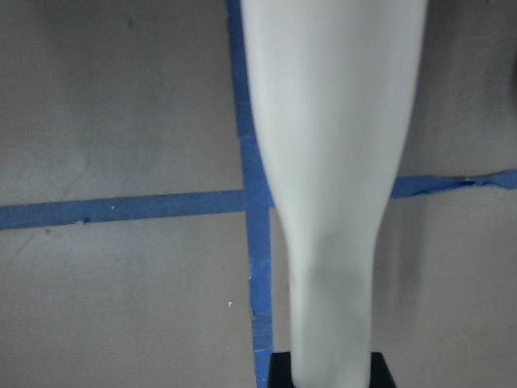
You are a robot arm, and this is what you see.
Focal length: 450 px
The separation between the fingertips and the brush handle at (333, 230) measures 64 mm.
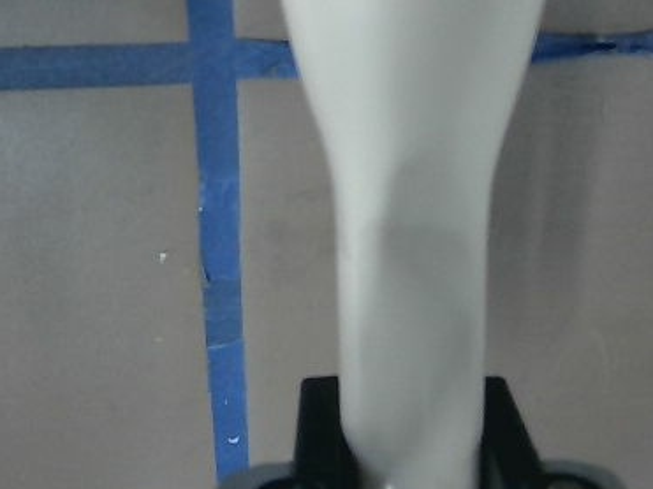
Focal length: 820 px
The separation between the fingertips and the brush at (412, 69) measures 78 mm.
